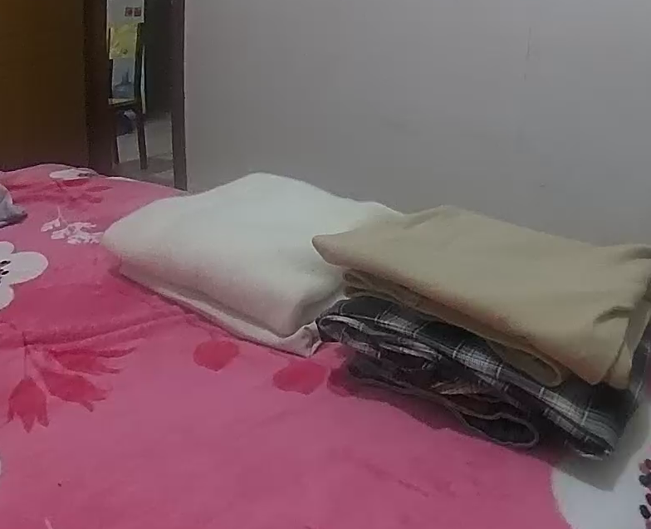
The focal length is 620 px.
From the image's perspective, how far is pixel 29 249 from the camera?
2.624ft

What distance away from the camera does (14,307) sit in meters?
0.653

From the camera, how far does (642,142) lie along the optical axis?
1083 millimetres

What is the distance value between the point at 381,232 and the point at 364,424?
0.168 meters

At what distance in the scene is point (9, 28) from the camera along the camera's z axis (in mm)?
1894

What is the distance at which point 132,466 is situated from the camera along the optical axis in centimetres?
40.4

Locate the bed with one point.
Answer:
(245, 465)

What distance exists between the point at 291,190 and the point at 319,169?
0.938m

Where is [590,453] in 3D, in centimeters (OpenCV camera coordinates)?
(17.5, 12.1, 36.5)

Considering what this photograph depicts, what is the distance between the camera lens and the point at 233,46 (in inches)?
69.11

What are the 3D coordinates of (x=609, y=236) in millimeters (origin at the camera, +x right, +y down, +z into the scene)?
(577, -77, 1179)

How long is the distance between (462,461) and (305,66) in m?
1.374

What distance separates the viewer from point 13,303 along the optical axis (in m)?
0.663

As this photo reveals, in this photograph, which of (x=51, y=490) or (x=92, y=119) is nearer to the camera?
(x=51, y=490)

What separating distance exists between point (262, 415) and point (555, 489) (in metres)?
0.223

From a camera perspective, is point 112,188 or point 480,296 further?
point 112,188

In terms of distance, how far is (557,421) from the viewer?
0.376 meters
